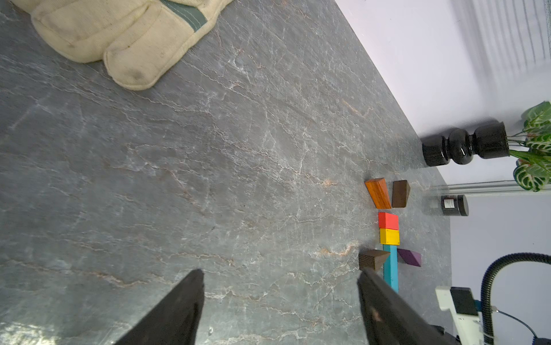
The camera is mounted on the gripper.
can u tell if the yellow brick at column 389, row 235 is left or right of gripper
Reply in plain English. Measured against the claw, the yellow brick at column 389, row 235 lies right.
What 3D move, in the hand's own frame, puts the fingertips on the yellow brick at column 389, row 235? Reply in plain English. In the end effector's frame, the offset from the fingertips to the yellow brick at column 389, row 235 is 0.226 m to the right, 0.200 m down and 0.233 m forward.
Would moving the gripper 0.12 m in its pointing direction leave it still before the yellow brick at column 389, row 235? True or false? True.
